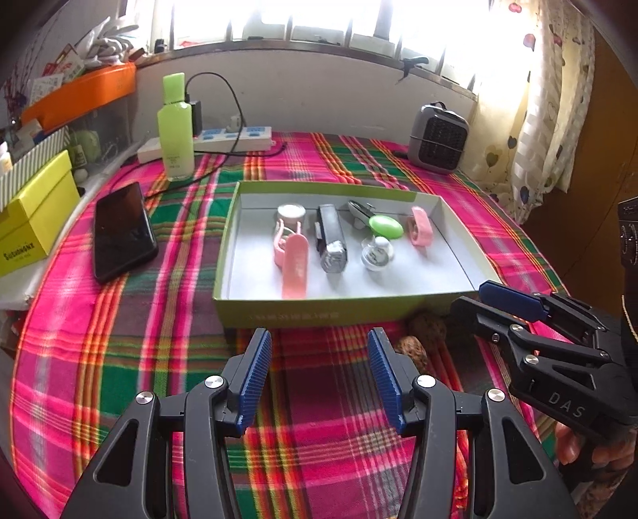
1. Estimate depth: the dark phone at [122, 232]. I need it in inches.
7.7
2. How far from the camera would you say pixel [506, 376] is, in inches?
6.2
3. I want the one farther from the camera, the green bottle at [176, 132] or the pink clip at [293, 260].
green bottle
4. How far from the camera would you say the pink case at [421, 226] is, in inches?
9.5
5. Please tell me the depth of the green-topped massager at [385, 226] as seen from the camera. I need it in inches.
8.4
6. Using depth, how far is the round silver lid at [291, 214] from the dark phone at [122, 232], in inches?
7.3
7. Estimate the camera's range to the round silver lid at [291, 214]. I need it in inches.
8.9
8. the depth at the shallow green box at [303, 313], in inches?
6.1
